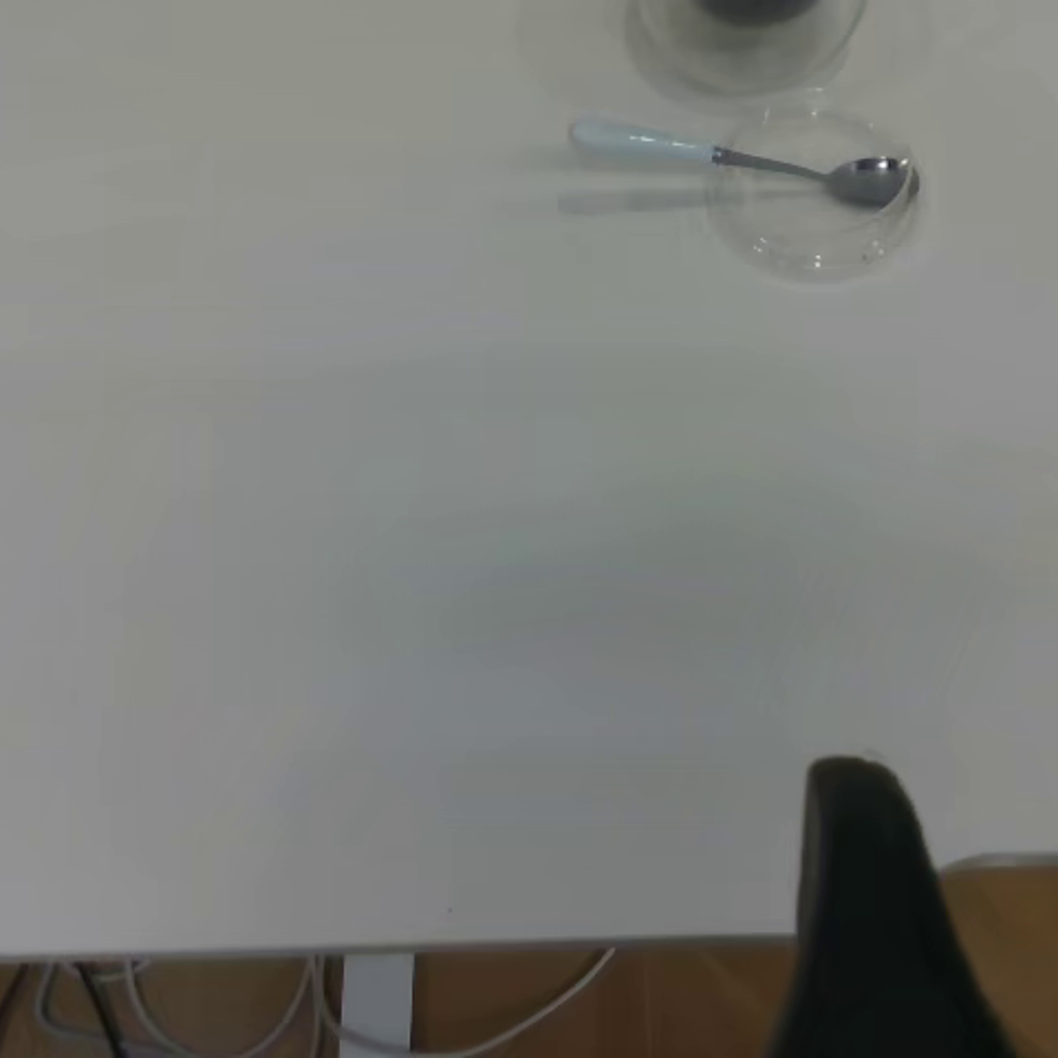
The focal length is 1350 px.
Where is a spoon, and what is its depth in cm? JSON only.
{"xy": [869, 181], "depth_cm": 58.0}
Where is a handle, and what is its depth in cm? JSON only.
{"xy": [589, 133], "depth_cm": 59.6}
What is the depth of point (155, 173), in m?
0.589
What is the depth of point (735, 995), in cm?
125.2
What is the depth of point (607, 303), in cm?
56.1
